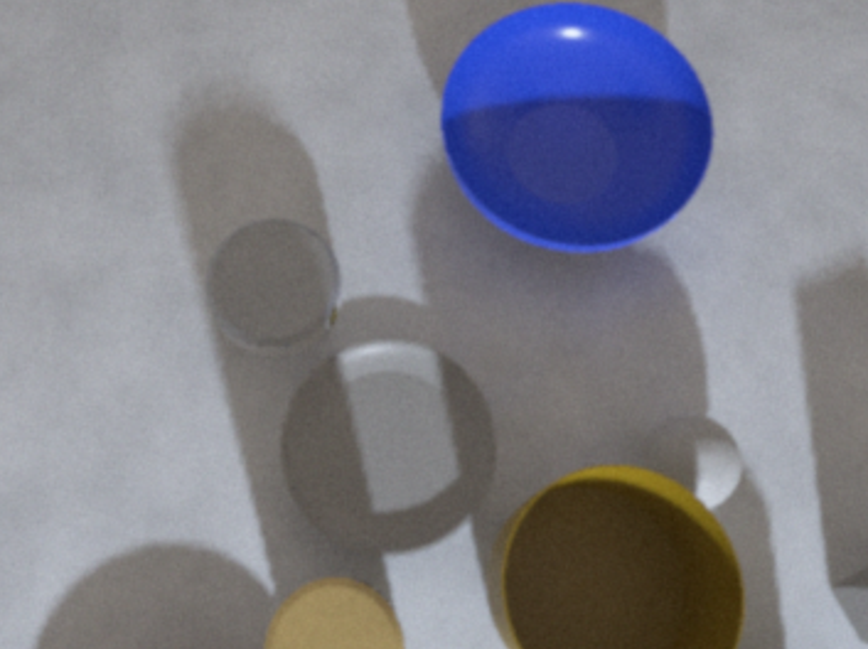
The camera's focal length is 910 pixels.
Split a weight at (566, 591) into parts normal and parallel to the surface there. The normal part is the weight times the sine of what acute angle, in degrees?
Around 90°
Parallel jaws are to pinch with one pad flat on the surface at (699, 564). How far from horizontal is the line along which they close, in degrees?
Around 2°
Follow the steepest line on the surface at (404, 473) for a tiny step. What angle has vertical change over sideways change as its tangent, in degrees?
Around 0°
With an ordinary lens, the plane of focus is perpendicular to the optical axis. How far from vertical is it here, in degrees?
Around 74°
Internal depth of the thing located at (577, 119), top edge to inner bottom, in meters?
Around 0.049 meters
